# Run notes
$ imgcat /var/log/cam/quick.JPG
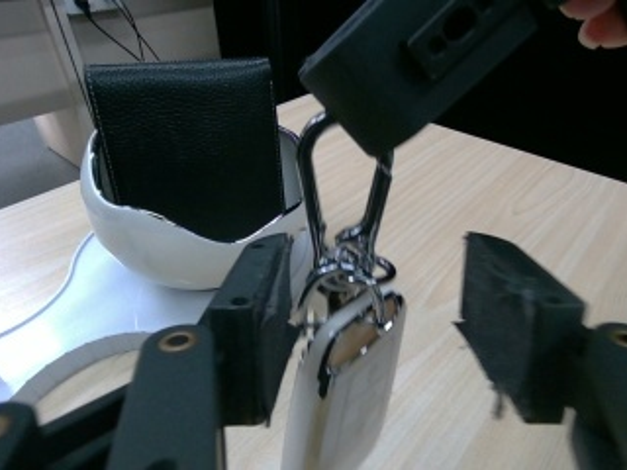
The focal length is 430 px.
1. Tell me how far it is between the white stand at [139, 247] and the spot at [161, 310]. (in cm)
Approximately 5.3 centimetres.
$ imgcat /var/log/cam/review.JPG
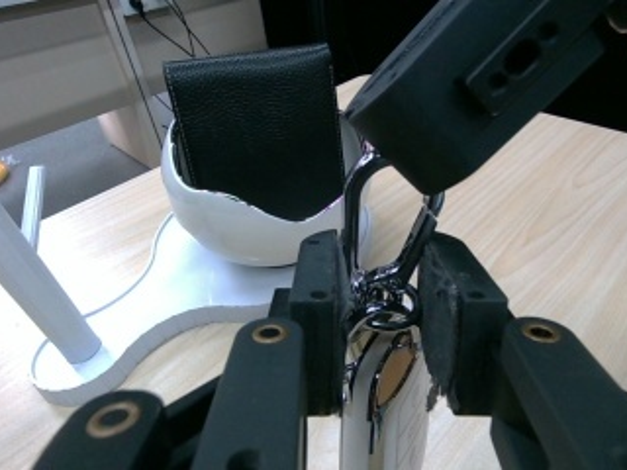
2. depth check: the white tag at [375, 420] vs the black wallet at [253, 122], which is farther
The black wallet.
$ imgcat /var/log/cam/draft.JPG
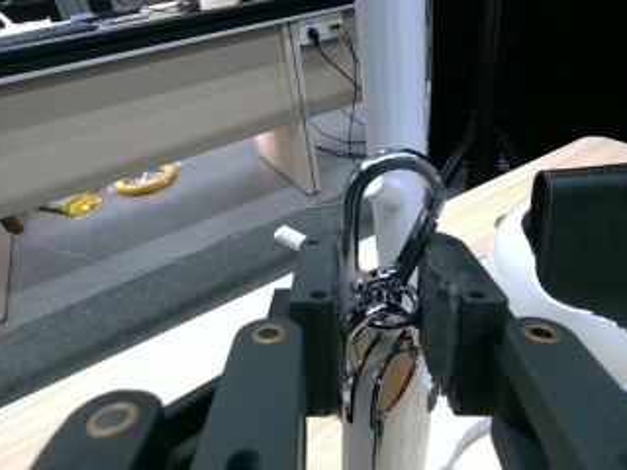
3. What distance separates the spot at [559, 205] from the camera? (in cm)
Approximately 22.6 centimetres.
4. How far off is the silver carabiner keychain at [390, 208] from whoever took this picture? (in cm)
Approximately 13.1 centimetres.
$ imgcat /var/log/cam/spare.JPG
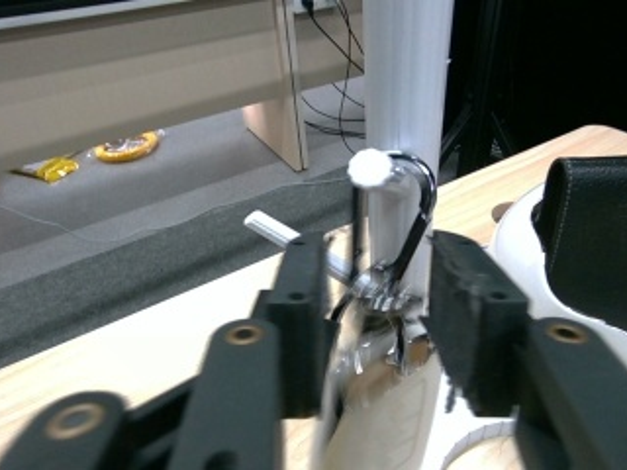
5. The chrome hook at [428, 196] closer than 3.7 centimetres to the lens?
No.
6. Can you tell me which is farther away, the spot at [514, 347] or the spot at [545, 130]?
The spot at [545, 130].
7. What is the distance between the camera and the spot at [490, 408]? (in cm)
Approximately 7.7 centimetres.
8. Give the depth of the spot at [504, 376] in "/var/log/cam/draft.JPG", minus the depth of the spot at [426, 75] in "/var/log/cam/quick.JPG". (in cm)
-2.9 centimetres.
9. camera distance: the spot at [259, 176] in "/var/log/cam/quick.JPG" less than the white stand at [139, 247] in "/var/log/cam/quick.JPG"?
No.
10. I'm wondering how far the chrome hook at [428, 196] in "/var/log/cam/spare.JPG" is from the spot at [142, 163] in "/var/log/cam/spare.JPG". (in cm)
Approximately 196.0 centimetres.
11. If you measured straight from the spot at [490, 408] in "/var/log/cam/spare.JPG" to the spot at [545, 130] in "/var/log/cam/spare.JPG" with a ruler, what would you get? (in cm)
Approximately 138.6 centimetres.
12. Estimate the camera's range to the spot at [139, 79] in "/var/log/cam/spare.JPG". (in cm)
Approximately 122.8 centimetres.
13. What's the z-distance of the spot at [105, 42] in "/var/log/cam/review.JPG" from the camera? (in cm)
Approximately 134.1 centimetres.
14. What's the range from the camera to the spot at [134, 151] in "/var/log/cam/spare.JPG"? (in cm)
Approximately 184.0 centimetres.
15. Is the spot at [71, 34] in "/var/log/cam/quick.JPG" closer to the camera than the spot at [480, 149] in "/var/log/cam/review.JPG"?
No.
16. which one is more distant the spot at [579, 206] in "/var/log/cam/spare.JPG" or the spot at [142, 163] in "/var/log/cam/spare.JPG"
The spot at [142, 163] in "/var/log/cam/spare.JPG".
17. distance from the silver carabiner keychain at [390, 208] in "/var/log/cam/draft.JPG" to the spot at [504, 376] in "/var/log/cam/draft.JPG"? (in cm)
Approximately 7.0 centimetres.
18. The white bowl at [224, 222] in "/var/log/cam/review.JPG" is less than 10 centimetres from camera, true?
No.
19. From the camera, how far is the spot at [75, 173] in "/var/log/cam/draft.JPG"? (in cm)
Approximately 126.2 centimetres.
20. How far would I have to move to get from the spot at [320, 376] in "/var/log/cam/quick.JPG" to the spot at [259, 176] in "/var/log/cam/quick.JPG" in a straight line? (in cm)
Approximately 18.8 centimetres.
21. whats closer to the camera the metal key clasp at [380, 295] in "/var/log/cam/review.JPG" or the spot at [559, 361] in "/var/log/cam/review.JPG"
The spot at [559, 361] in "/var/log/cam/review.JPG".
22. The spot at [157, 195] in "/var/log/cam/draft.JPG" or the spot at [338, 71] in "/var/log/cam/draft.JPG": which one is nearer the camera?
The spot at [338, 71] in "/var/log/cam/draft.JPG".
